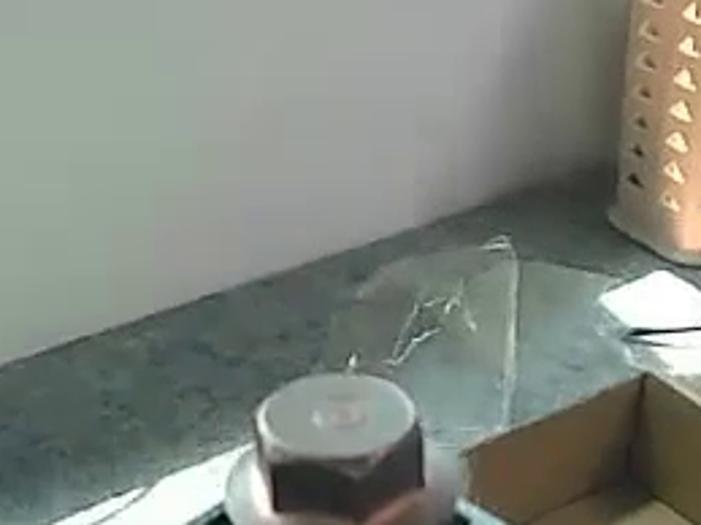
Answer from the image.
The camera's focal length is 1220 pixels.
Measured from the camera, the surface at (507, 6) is 63.0 cm away.
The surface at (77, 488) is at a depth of 47.2 cm.
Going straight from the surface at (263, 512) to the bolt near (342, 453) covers 1.2 cm.
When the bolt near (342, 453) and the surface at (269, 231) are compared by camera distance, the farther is the surface at (269, 231).
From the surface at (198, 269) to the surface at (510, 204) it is 19.0 cm.
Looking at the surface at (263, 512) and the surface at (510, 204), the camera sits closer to the surface at (263, 512).
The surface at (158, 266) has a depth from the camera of 57.0 cm.
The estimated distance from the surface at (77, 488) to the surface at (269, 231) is 17.7 cm.
